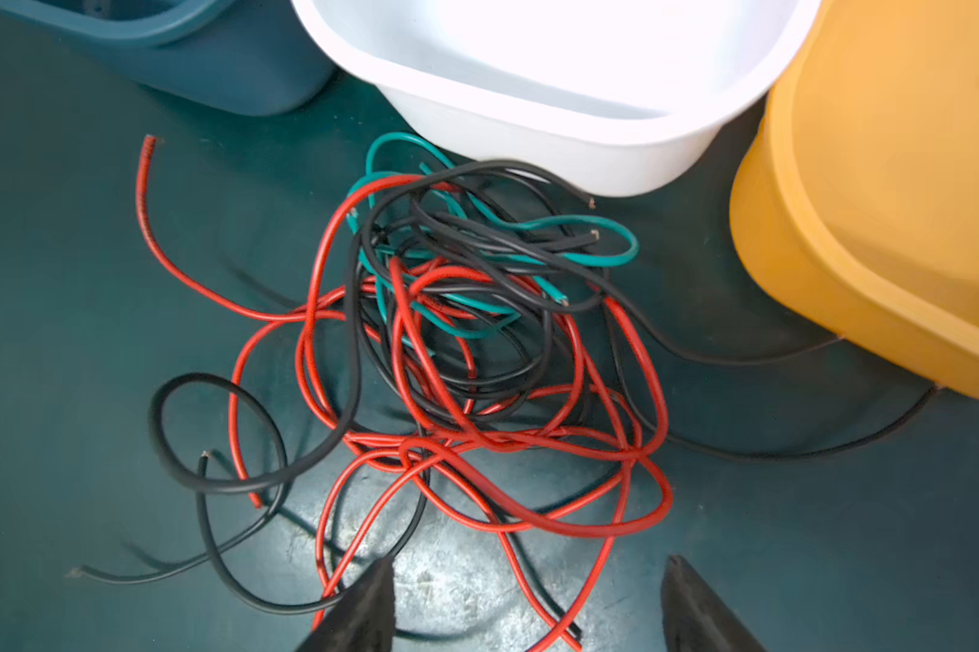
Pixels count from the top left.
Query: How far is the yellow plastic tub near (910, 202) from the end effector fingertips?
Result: approx. 0.200 m
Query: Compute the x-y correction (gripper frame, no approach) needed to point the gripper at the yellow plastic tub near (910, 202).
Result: right 0.156 m; up 0.062 m
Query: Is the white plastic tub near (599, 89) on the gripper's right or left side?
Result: right
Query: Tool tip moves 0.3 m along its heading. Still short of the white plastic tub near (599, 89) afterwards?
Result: no
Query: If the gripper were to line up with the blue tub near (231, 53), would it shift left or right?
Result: left
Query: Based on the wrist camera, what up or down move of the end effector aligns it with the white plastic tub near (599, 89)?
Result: up 0.102 m
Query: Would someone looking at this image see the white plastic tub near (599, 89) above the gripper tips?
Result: yes
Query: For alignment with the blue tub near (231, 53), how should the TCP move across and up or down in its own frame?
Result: left 0.107 m; up 0.110 m
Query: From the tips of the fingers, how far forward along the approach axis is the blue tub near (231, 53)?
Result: approx. 0.119 m
